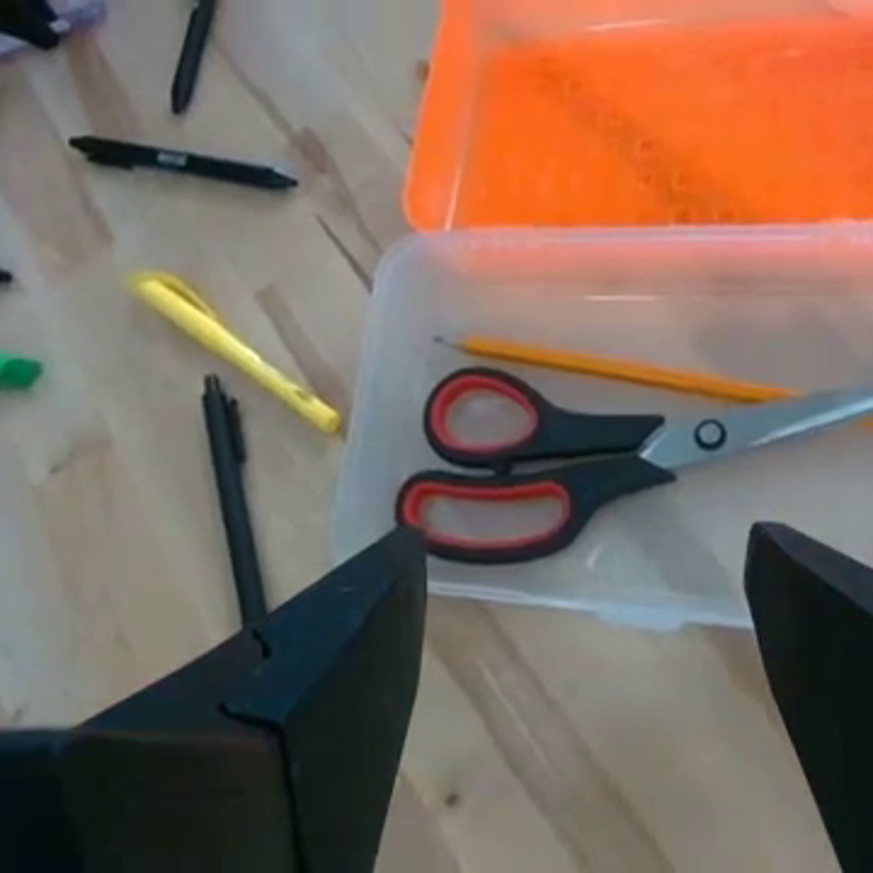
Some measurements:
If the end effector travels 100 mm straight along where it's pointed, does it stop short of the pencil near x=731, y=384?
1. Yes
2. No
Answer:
1
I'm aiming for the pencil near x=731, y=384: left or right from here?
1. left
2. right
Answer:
2
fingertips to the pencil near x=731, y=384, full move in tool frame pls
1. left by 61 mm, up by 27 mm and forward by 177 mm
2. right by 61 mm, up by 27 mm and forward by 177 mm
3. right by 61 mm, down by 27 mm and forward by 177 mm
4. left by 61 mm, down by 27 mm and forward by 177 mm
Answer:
3
